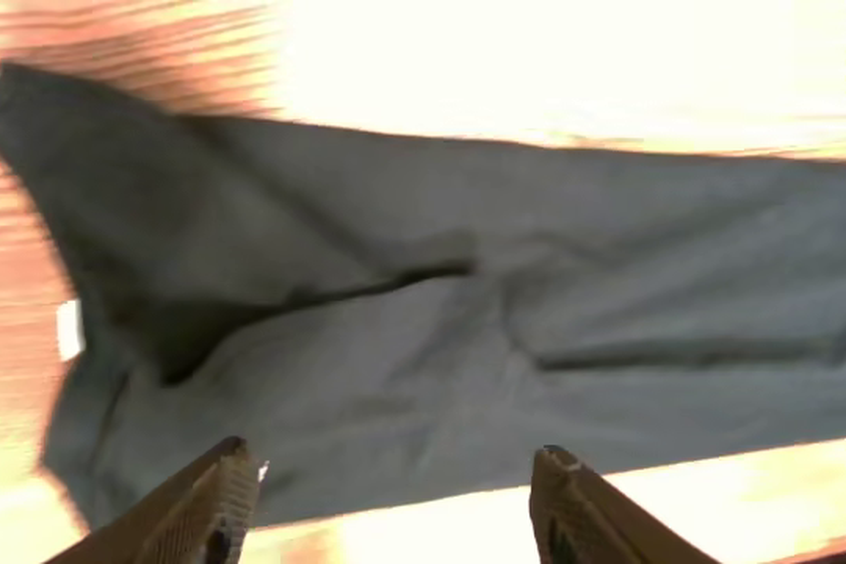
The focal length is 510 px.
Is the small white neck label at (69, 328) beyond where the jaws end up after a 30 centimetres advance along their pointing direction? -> no
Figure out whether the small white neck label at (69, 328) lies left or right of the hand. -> left
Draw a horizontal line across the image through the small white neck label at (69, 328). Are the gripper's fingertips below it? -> yes
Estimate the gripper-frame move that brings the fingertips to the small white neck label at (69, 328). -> left: 15.1 centimetres, down: 5.0 centimetres and forward: 13.1 centimetres
